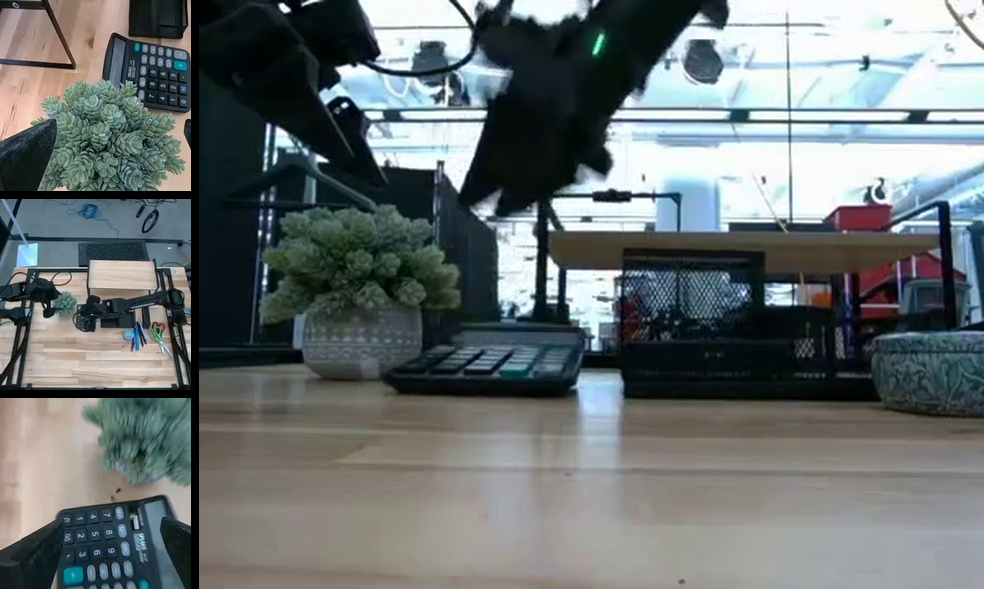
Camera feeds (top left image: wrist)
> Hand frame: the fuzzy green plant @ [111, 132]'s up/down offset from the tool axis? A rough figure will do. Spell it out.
two centimetres down
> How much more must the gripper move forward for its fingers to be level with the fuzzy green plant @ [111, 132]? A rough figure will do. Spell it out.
three centimetres
